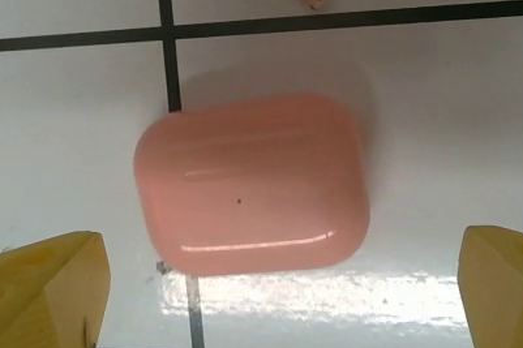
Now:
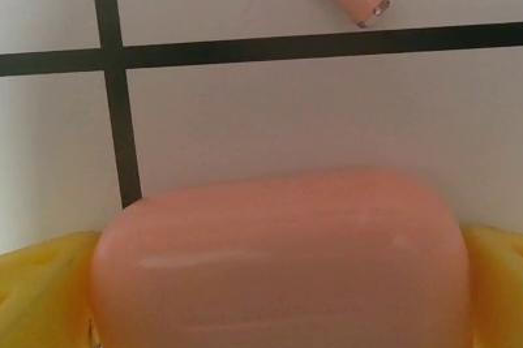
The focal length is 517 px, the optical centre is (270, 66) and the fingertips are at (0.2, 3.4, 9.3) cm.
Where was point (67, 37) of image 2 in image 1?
[142, 20]
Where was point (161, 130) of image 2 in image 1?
[195, 76]
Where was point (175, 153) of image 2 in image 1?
[203, 90]
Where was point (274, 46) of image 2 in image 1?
[263, 24]
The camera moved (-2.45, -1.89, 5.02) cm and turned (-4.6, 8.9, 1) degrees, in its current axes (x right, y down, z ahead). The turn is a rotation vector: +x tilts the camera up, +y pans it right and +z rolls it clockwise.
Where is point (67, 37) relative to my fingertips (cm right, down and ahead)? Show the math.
Match in image 1: (142, 20)
Lens distortion: small
With the camera's turn undone = (142, 20) rotated by (4.6, -8.9, -1) degrees = (49, -23)
Disparity in y = -23 - 37 = -60 px
Pixels from centre = -23 - 66 = -89 px
Depth = (focal length * move down - pixels from centre * move ahead) / disparity = (517 * (-1.89) - (-89) * 5.02) / (-60) = (-977.13 - (-446.78)) / (-60) = -530.35 / (-60) = 8.8 cm
Right of the camera = (x - centre x) * depth / focal length = (67 - 270) * 8.8 / 517 = -3.5 cm
Down from the camera = (y - centre y) * depth / focal length = (37 - 66) * 8.8 / 517 = -0.5 cm
Offset = (right, down, depth) - fingertips = (-3.5, -0.5, 8.8) - (0.2, 3.4, 9.3) = (-3.7, -3.9, -0.5) cm
Between the fingers? no
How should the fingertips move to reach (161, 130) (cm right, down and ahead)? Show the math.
Match in image 1: (195, 76)
Lens distortion: small
With the camera's turn undone = (195, 76) rotated by (4.6, -8.9, -1) degrees = (110, 36)
Disparity in y = 36 - 130 = -94 px
Pixels from centre = 36 - 66 = -30 px
Depth = (focal length * move down - pixels from centre * move ahead) / disparity = (517 * (-1.89) - (-30) * 5.02) / (-94) = (-977.13 - (-150.6)) / (-94) = -826.53 / (-94) = 8.8 cm
Right of the camera = (x - centre x) * depth / focal length = (161 - 270) * 8.8 / 517 = -1.9 cm
Down from the camera = (y - centre y) * depth / focal length = (130 - 66) * 8.8 / 517 = 1.1 cm
Offset = (right, down, depth) - fingertips = (-1.9, 1.1, 8.8) - (0.2, 3.4, 9.3) = (-2.1, -2.3, -0.5) cm
Between the fingers? no
